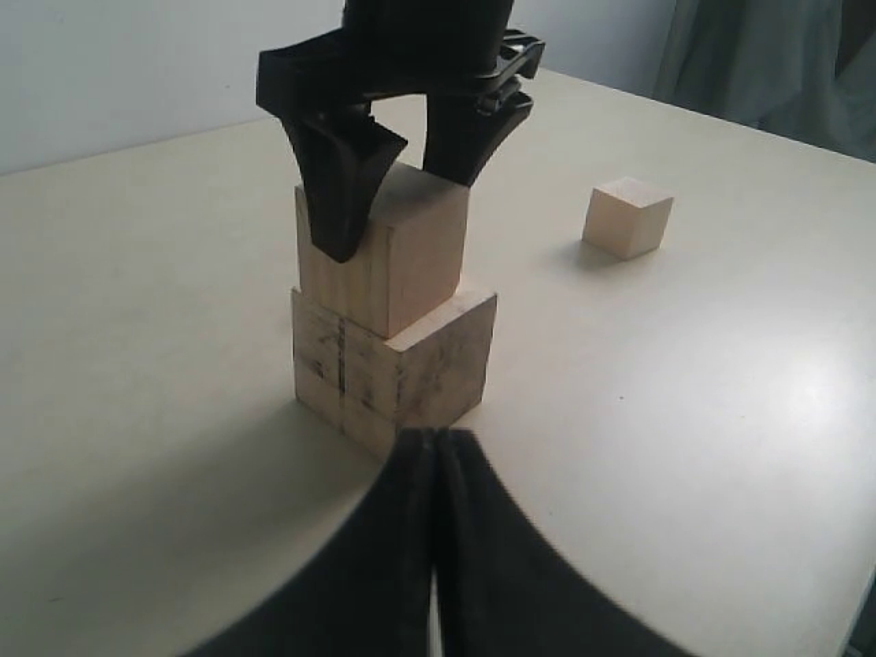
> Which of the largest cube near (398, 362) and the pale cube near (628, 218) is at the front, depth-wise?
Going with the largest cube.
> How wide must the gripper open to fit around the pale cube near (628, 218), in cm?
Probably around 6.9 cm.
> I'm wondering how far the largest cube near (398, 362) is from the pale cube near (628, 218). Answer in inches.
Around 11.9 in.
